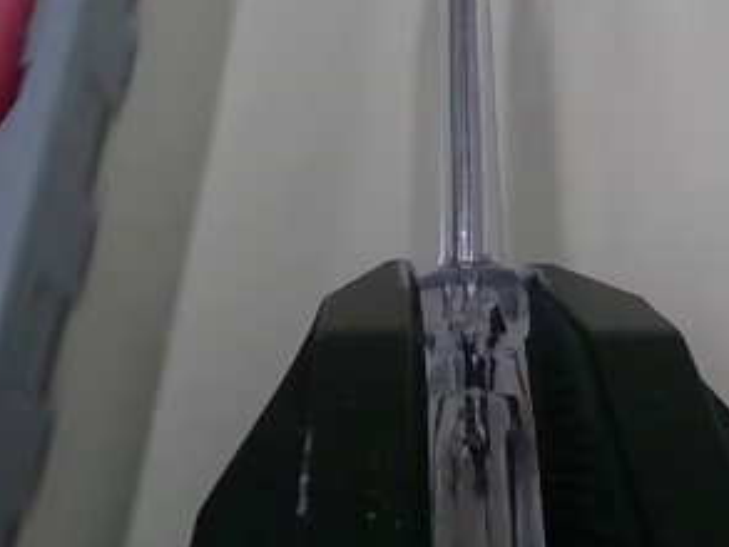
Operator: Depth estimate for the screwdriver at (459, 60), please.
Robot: ~0.118 m
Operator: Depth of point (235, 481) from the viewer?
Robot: ~0.068 m
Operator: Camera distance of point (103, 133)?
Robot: ~0.126 m
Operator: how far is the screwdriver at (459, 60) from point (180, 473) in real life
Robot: ~0.059 m
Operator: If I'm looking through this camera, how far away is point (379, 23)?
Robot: ~0.128 m
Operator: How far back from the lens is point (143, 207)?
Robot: ~0.124 m
